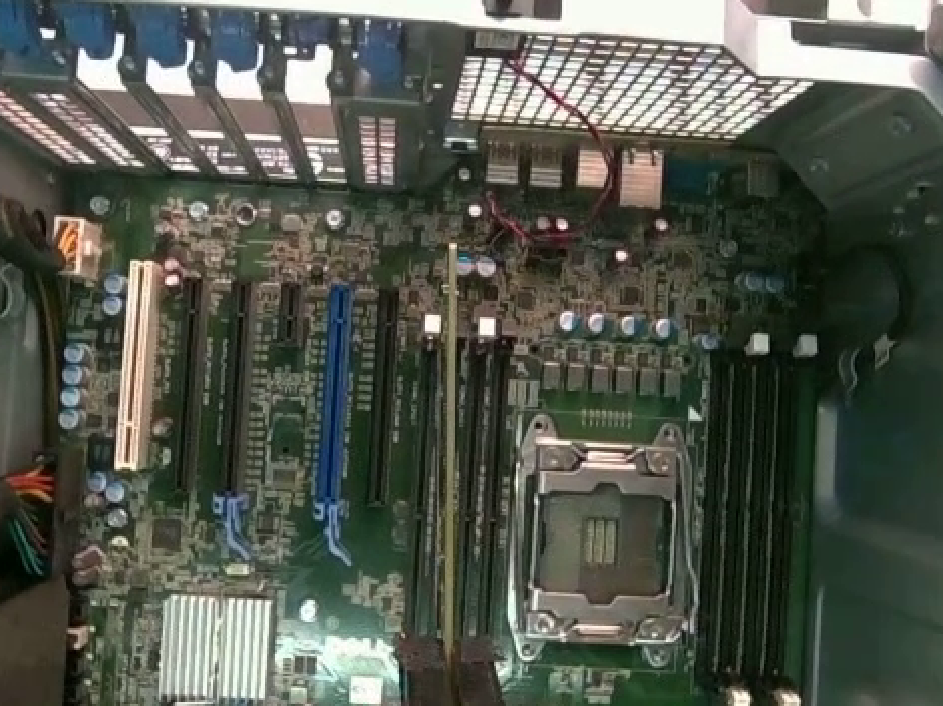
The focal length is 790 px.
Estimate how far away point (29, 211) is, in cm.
31.1
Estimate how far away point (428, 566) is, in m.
0.334
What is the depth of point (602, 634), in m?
0.331
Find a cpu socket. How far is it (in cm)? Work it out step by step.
Pixel: (600, 550)
Edge pixels: (599, 643), (605, 444)
Size in pixels = √((605 − 599)² + (643 − 444)²) = 199 px
Actual size ≈ 8.3 cm
Distance = focal length × actual size / size in pixels = 790 × 8.3 / 199 = 32.9 cm
